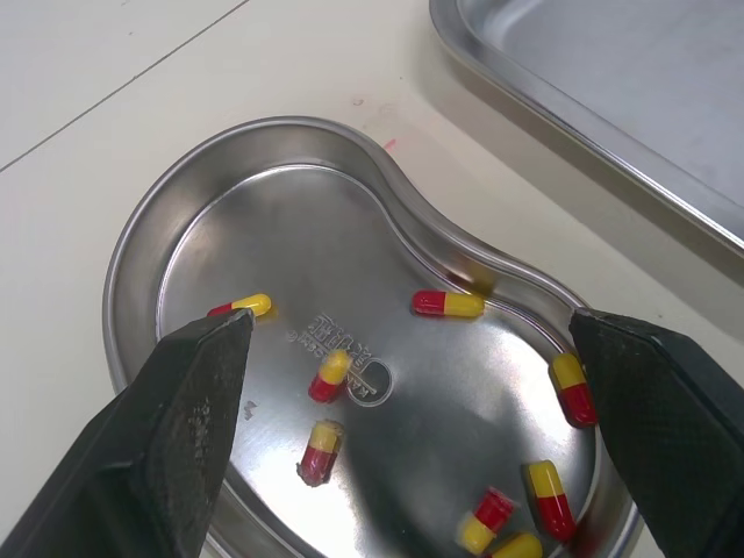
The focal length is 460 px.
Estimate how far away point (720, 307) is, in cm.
13.8
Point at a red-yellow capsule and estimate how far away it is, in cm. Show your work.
Location: (314, 470)
Edges: (308, 485), (331, 420)
Apparent size = sqrt((331 - 308)^2 + (485 - 420)^2) = 69 px
Physical size ≈ 2.0 cm
Depth = focal length * physical size / apparent size = 460 * 2.0 / 69 = 13.3 cm
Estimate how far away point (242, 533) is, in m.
0.130
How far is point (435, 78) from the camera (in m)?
0.193
